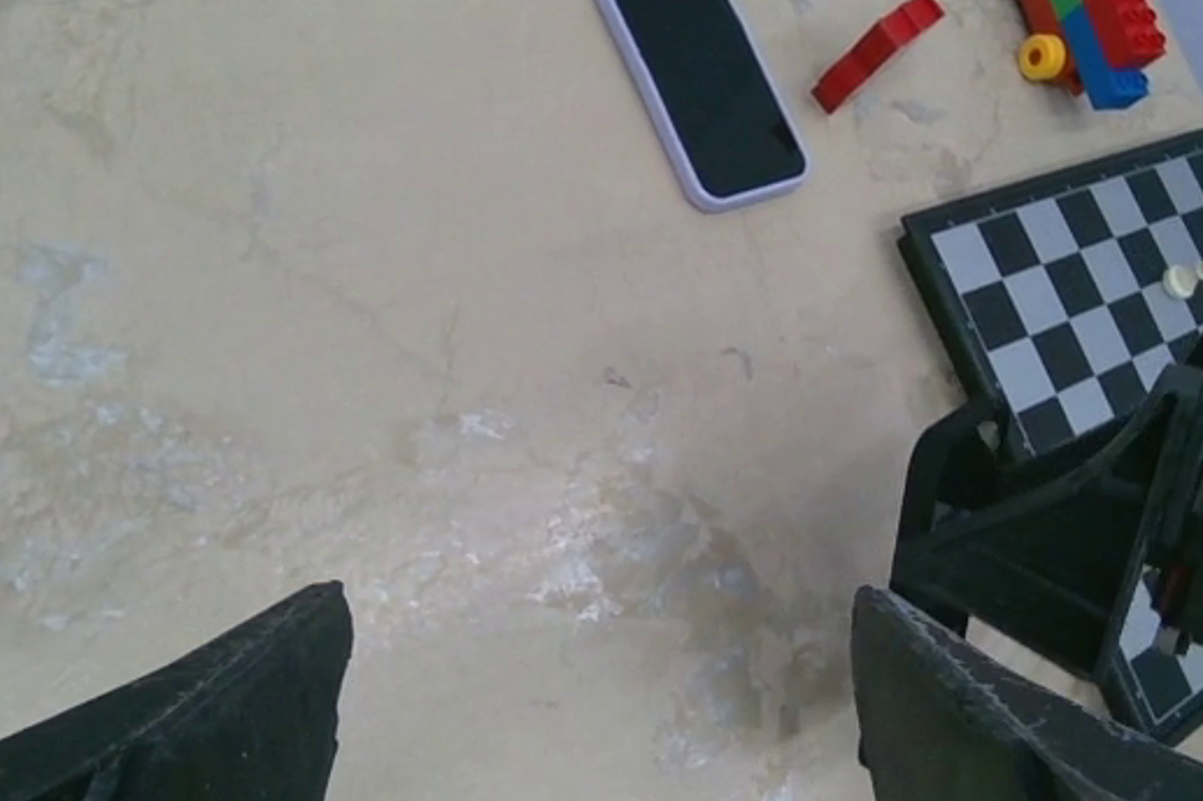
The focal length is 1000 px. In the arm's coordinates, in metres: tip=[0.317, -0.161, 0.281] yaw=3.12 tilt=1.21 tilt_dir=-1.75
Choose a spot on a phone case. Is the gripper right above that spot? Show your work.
Phone case: at (708, 203)
Spot straight below the gripper: (353, 712)
Offset right in the picture ≈ 0.147 m
Offset up in the picture ≈ 0.251 m
Picture right, in the arm's axes = (cos(yaw), sin(yaw)) = (cos(3.12), sin(3.12)) = (-1.000, 0.022)
Picture up, in the arm's axes = (-sin(yaw), cos(yaw)) = (-0.022, -1.000)
Move = offset right × picture right + offset up × picture up = 0.147 × (-1.000, 0.022) + 0.251 × (-0.022, -1.000) = (-0.153, -0.248) m
Target = tip + move = (0.317, -0.161) + (-0.153, -0.248) = (0.164, -0.409) m
Length of the move = √((-0.153)² + (-0.248)²) = 0.291 m
Lined up (within 0.02 m)? 0.291 ≥ 0.02, so no
